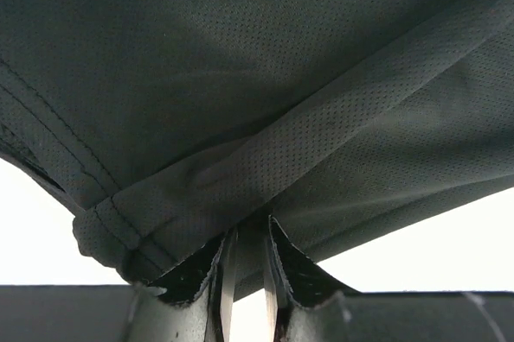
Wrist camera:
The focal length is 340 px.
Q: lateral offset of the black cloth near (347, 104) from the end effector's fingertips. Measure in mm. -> Right by 35 millimeters
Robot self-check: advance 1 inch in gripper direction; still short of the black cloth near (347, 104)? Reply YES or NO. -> NO
